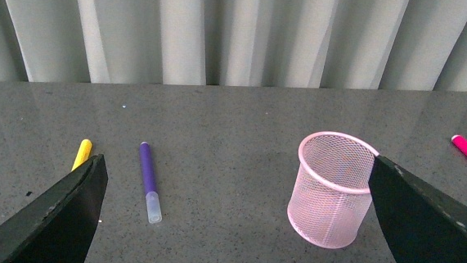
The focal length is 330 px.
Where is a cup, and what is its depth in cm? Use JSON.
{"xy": [331, 199], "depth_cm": 31.7}
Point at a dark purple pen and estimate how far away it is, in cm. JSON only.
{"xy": [148, 170], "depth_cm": 43.4}
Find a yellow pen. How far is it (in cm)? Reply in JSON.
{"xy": [84, 150], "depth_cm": 46.4}
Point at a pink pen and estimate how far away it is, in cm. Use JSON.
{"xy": [459, 140], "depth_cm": 52.6}
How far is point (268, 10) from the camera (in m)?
0.59
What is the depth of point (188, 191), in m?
0.42
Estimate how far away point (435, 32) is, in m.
0.61
